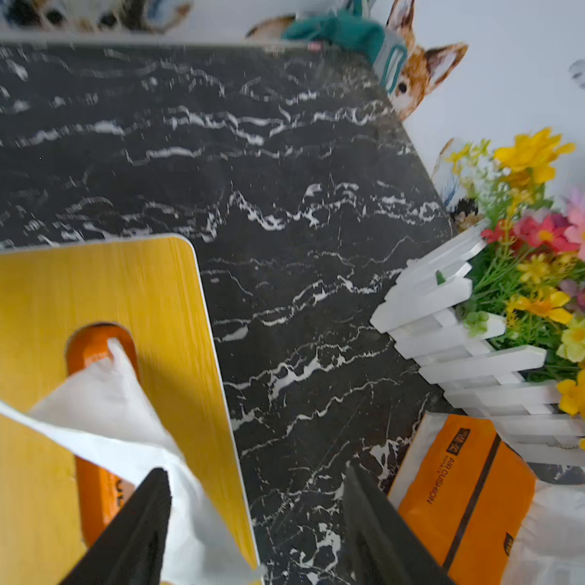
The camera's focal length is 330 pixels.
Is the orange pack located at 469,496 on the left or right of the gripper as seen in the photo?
Right, as far as I can tell.
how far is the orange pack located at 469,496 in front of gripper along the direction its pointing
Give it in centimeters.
That'd be 9.4 centimeters.
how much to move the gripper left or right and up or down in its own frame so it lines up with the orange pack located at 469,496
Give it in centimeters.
You'd move 15.5 centimeters right and 14.5 centimeters down.
